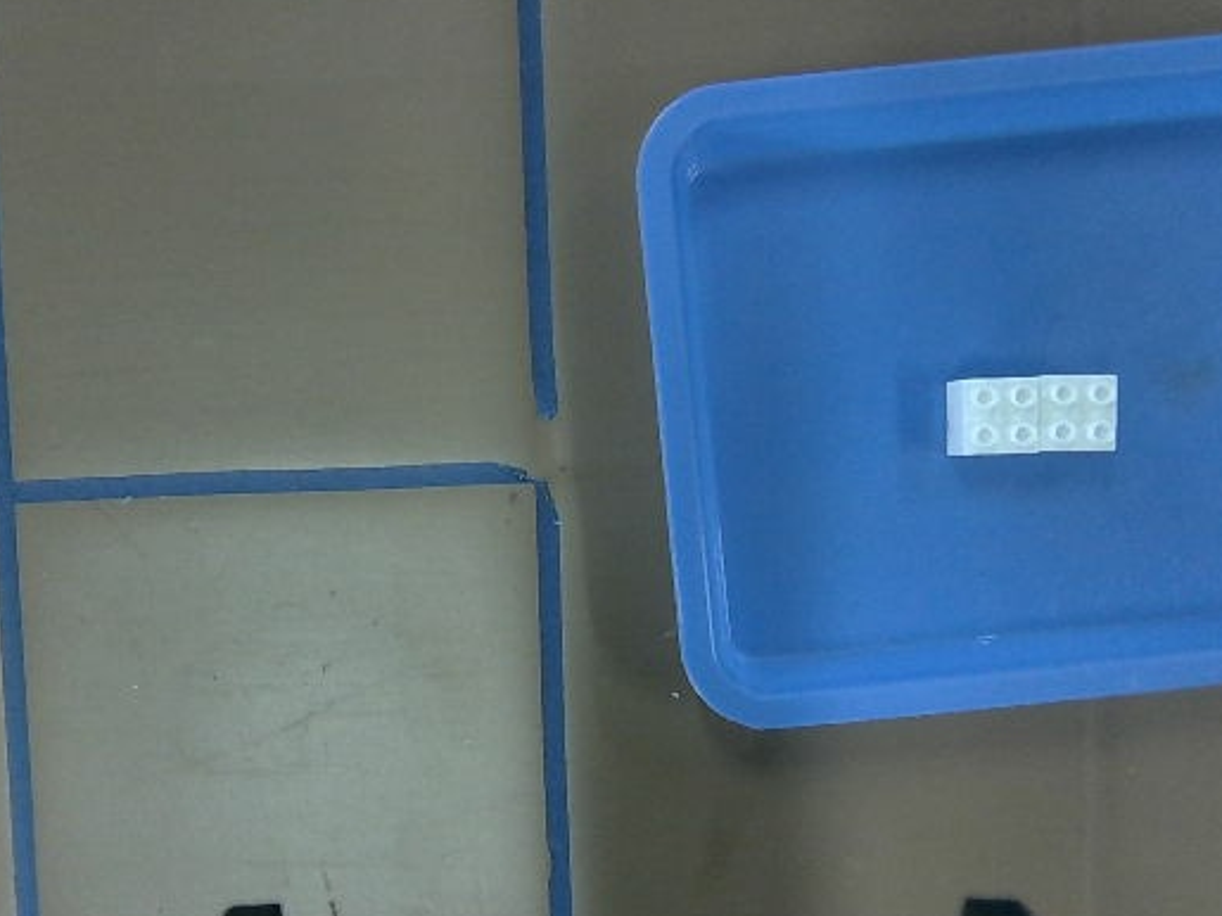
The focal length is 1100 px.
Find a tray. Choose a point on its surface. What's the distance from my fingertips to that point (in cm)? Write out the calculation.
Where the fingertips would meet: at (627, 914), depth ≈ 16.0 cm
Tray: at (872, 236), depth ≈ 47.9 cm
Ahead = object depth - fingertip depth = 47.9 - 16.0 = 31.9 cm
Right of the fingertips ≈ 13.1 cm
Down from the fingertips ≈ -18.1 cm
Total distance = √(ahead² + right² + down²) = √(31.9² + 13.1² + (-18.1)²) = 38.9 cm
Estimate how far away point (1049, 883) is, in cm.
49.6
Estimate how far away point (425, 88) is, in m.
0.479
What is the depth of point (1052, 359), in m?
0.482
